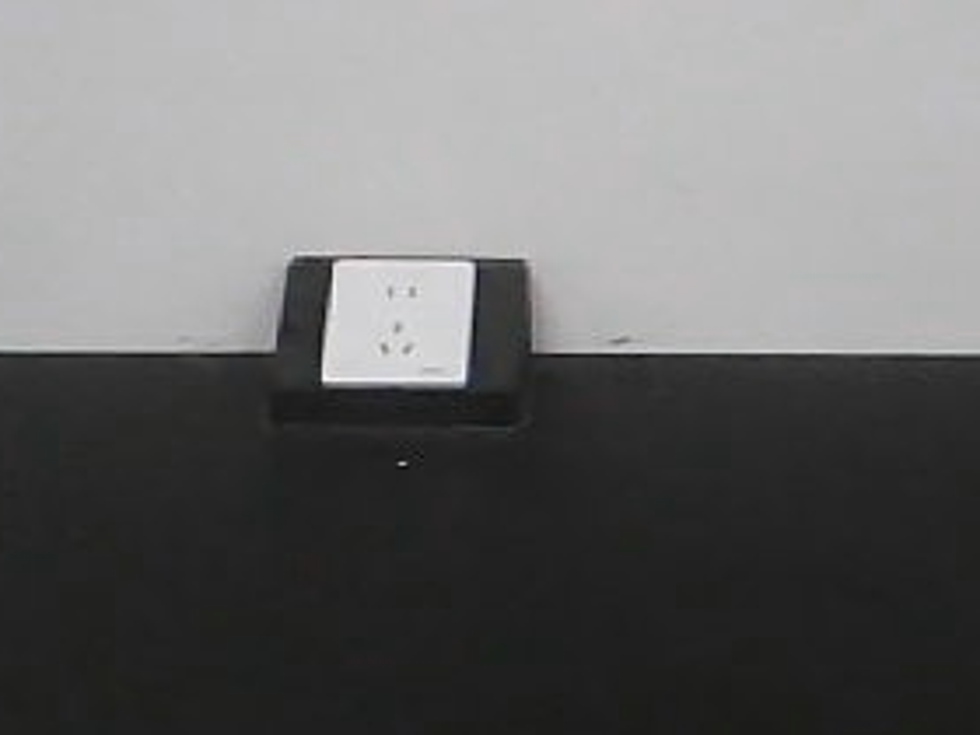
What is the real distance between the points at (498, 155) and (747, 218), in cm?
15.7
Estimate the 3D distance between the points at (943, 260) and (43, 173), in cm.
55.2
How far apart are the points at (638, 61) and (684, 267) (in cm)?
13.8
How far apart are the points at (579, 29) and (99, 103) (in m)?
0.288
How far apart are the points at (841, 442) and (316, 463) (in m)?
0.308
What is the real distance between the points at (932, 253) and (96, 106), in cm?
51.4
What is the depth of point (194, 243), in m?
1.040
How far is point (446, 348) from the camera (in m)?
1.011
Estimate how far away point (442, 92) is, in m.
1.003
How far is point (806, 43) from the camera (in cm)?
99.2
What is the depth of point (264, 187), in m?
1.022
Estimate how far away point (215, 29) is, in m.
0.983
